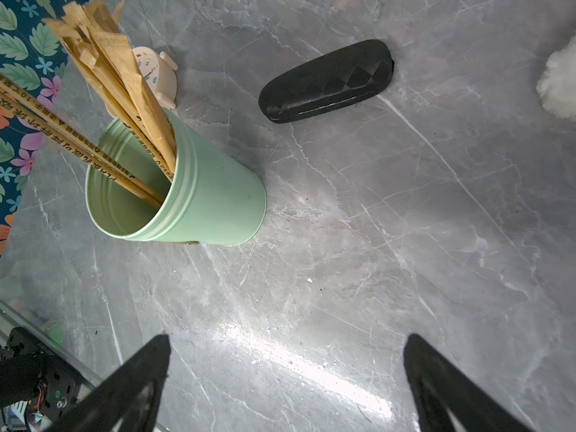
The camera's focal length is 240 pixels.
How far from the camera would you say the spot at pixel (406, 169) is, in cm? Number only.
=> 27.5
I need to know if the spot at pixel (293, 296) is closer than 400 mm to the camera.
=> Yes
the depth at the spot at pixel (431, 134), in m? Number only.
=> 0.272
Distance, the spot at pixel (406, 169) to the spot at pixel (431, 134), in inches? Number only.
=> 1.7
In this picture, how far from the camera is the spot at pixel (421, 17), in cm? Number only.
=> 29.5
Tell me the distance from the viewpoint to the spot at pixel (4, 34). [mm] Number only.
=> 470
